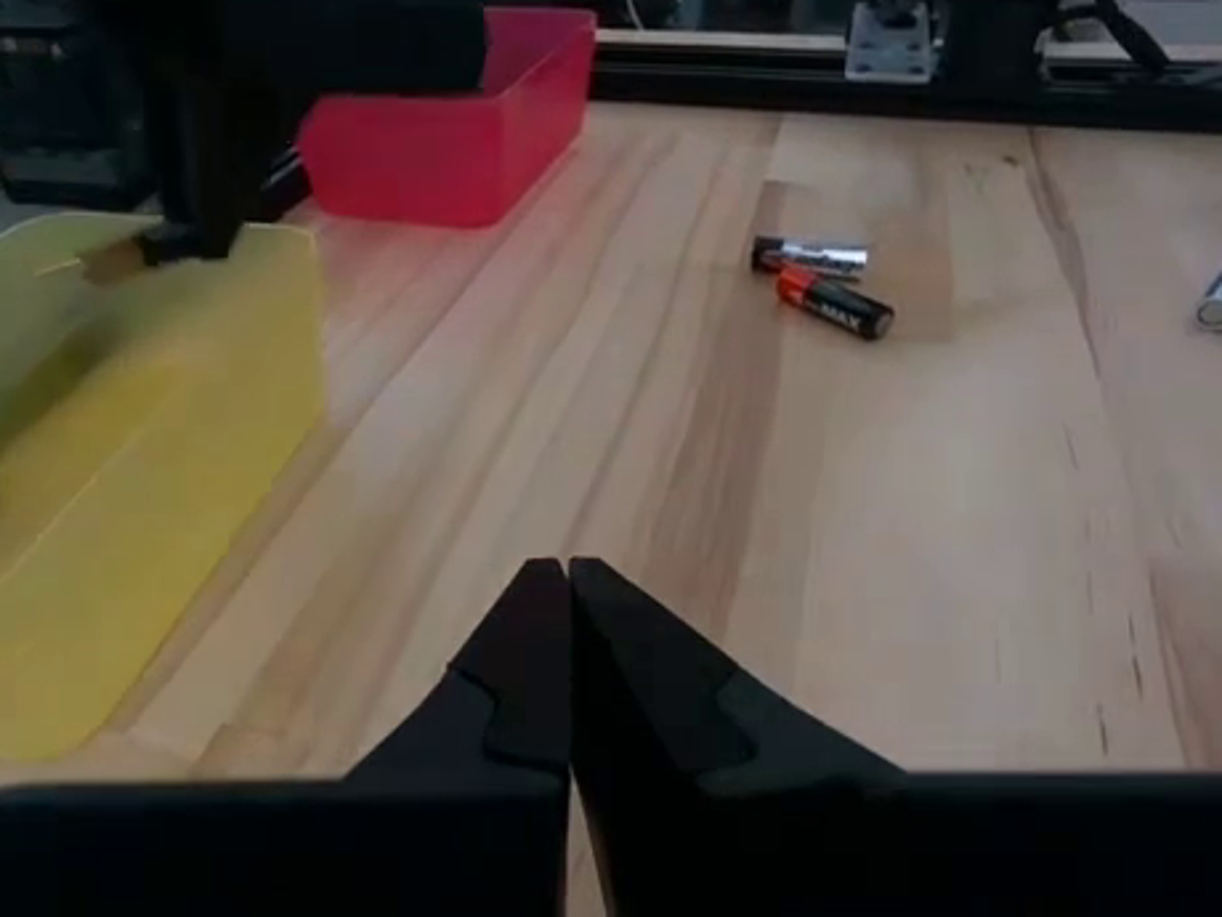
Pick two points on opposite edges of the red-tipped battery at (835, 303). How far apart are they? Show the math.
Real span ≈ 5.0 cm
Edge pixels: (780, 278), (889, 328)
Span in the image = √((889 - 780)² + (328 - 278)²) = 120 px
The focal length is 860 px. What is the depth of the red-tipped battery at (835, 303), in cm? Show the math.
Depth = focal length × real span / span in the image = 860 × 5.0 / 120 = 35.8 cm
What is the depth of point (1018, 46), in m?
0.502
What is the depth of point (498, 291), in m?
0.397
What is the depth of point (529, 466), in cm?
29.8
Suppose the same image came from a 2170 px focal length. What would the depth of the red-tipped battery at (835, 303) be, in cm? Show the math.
Depth = focal length × real span / span in the image = 2170 × 5.0 / 120 = 90.4 cm
